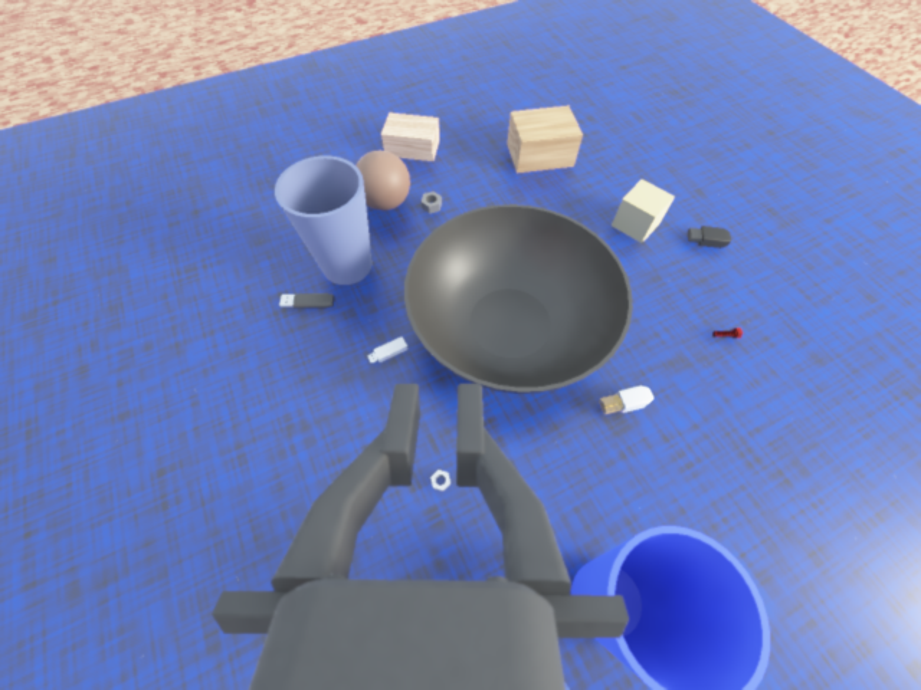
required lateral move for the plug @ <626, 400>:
Right.
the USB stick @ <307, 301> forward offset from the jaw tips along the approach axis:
22 centimetres.
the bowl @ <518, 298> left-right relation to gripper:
Right.
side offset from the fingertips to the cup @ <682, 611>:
13 centimetres right.
